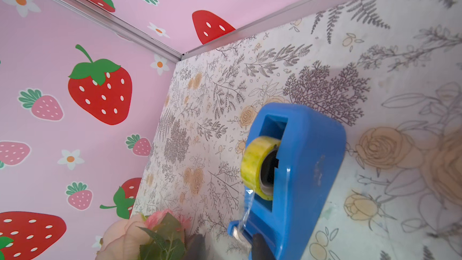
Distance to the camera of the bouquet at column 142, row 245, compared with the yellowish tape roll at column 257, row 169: farther.
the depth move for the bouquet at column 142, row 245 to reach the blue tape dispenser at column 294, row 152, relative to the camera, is closer
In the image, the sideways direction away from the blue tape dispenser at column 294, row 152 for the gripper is left.
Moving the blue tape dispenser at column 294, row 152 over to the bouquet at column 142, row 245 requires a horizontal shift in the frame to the left.
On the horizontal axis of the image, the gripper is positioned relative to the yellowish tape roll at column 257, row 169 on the left.
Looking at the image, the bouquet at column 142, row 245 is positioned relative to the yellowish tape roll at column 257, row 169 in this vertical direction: down.
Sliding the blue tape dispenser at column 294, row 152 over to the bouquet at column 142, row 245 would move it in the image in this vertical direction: down.
